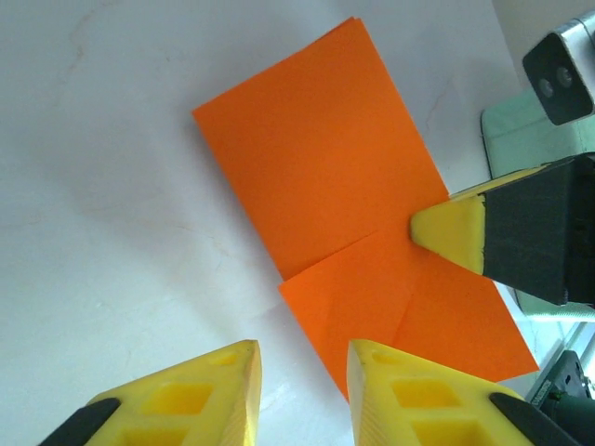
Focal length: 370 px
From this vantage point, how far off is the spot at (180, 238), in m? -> Its depth is about 0.189 metres.
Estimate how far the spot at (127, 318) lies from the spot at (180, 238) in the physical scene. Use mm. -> Around 45 millimetres.
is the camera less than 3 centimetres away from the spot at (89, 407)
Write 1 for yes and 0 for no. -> 0
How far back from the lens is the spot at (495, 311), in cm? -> Roughly 18.0 centimetres from the viewpoint.
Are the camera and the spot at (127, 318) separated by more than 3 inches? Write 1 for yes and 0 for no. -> 1
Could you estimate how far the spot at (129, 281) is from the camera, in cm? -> Close to 17.1 centimetres.
